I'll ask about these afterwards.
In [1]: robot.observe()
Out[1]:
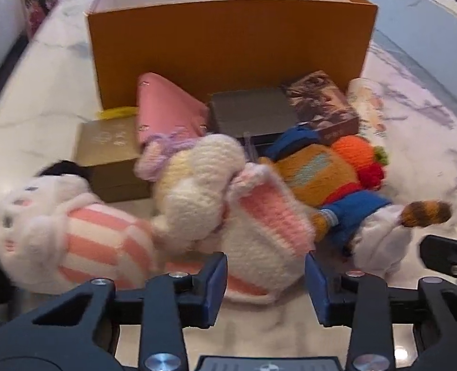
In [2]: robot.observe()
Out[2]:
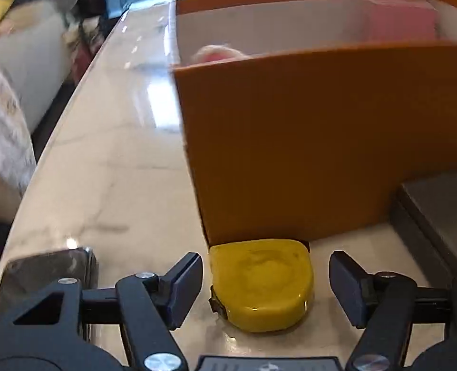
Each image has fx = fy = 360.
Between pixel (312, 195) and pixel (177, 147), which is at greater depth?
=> pixel (177, 147)
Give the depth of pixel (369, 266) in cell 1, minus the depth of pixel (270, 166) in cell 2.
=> 1.2 in
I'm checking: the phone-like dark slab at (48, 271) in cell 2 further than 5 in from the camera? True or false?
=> true
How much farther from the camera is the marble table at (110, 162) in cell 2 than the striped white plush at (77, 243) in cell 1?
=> 5.1 in
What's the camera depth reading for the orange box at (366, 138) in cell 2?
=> 6.7 in
